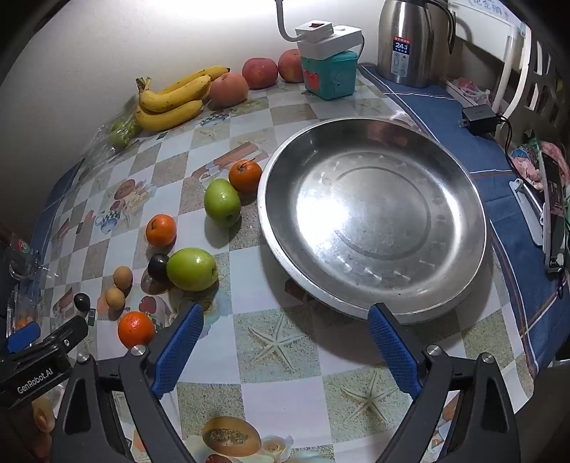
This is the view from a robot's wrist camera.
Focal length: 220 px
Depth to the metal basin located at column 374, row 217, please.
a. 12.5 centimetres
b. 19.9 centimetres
b
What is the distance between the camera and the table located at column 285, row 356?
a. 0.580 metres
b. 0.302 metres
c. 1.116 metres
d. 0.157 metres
d
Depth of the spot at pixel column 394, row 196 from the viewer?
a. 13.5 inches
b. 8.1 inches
b
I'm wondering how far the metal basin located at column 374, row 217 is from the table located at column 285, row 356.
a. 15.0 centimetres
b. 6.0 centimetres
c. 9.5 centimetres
a
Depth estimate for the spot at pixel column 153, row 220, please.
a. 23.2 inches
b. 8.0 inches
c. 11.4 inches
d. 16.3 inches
b
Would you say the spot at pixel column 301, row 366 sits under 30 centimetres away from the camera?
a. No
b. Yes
b
